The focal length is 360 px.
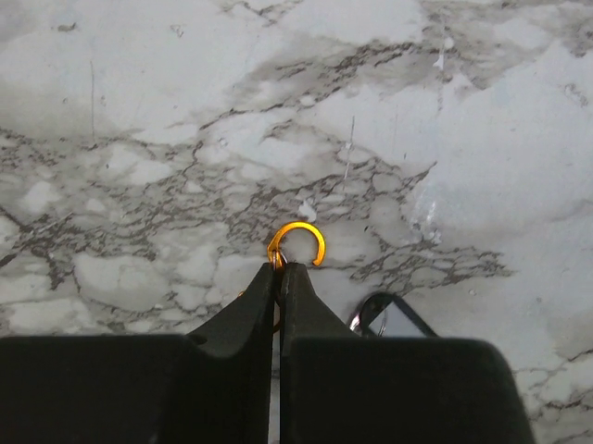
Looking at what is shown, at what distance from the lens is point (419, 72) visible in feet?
0.51

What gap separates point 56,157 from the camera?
15.1 centimetres

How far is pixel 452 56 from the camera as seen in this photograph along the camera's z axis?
15.6 centimetres

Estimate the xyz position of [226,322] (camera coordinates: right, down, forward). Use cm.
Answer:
(-1.7, 2.2, 8.5)

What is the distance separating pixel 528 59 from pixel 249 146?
127 mm

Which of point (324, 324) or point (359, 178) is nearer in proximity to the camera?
point (324, 324)

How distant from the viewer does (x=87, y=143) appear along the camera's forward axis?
15.1cm

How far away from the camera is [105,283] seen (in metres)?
0.15

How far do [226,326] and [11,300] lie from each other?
12.4 cm

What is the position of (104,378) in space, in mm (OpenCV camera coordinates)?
(-17, 13, 31)

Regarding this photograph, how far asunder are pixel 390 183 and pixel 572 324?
0.10 metres

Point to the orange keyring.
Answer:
(298, 242)

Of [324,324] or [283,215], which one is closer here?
[324,324]

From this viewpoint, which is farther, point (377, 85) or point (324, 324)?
point (377, 85)

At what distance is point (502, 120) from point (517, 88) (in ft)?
0.05

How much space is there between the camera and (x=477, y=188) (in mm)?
156

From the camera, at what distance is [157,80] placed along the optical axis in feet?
0.50

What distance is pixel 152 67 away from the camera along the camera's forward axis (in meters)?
0.15

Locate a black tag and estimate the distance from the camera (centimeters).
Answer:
(389,319), 15.2 centimeters
